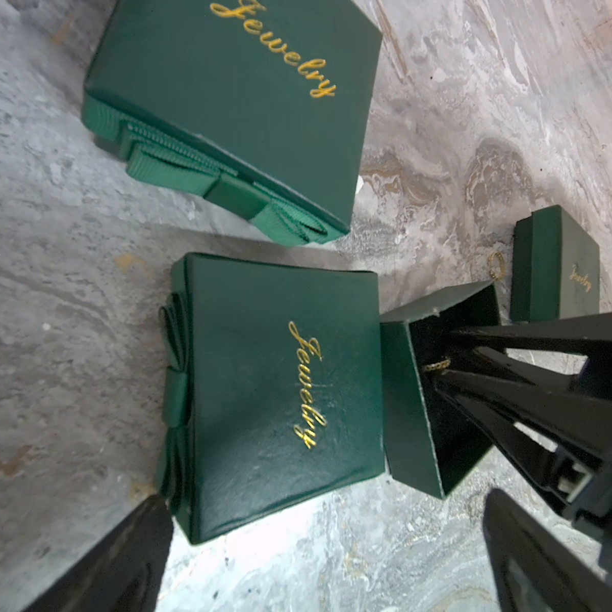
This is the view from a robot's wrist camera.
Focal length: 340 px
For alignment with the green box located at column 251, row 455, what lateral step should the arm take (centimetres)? Estimate: 2.5 centimetres left.
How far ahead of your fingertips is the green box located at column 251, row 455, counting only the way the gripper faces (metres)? Roughly 0.019 metres.
